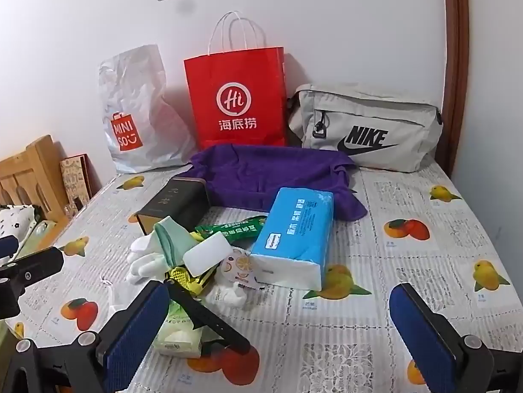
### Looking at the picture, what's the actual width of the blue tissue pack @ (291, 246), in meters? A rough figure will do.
I'd put it at 0.09 meters.

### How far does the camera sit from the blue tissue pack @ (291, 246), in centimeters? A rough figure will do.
32 centimeters from the camera.

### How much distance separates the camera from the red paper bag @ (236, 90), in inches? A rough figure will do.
About 22 inches from the camera.

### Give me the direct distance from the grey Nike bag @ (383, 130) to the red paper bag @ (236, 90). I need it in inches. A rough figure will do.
14 inches

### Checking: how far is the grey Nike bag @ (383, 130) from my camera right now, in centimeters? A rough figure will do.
54 centimeters, roughly.

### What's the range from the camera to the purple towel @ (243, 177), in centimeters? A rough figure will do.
Somewhere near 57 centimeters.

